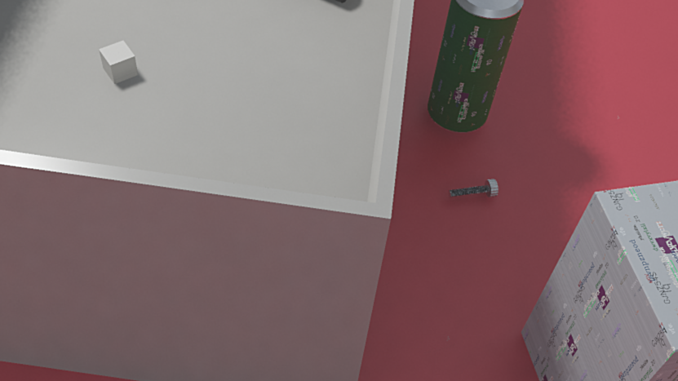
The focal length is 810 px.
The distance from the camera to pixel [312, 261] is 39.6 centimetres.
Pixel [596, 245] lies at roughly 45.2 centimetres from the camera.
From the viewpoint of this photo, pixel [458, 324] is 58.0 centimetres away.
